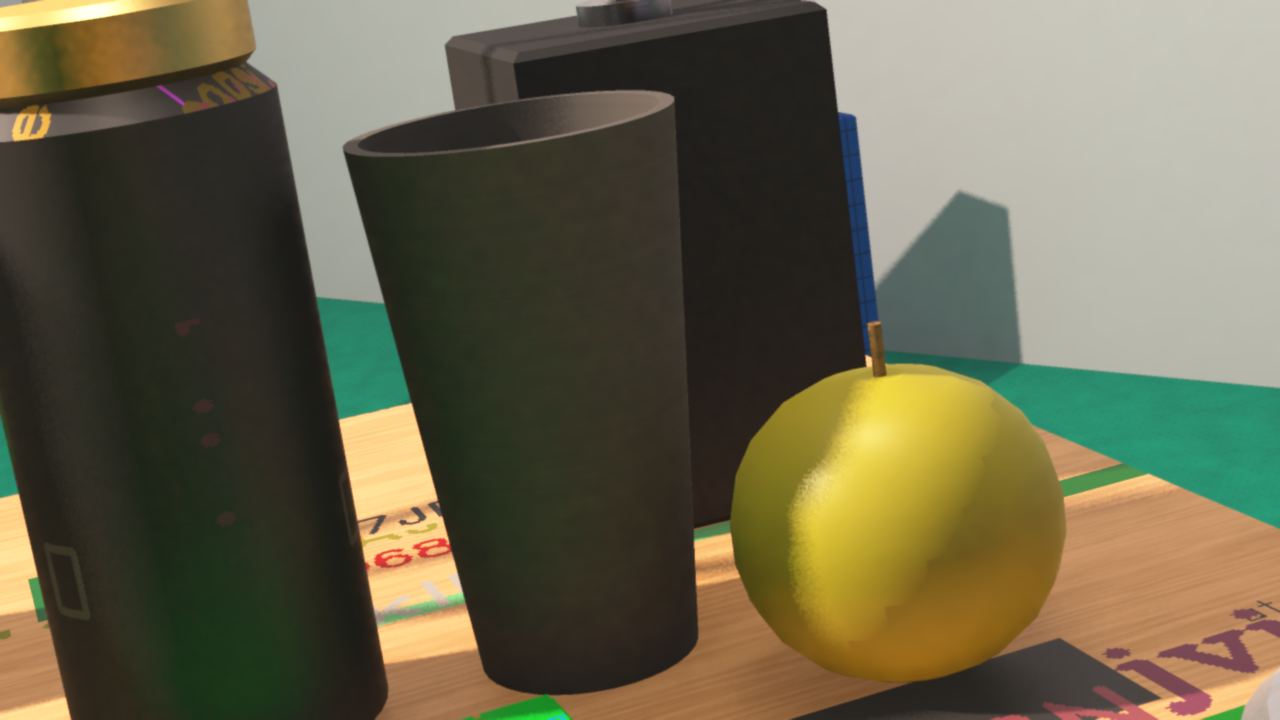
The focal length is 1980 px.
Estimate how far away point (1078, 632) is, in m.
0.389
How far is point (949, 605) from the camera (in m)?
0.351
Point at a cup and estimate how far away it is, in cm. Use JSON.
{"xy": [547, 372], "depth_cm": 37.0}
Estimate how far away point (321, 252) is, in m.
4.289
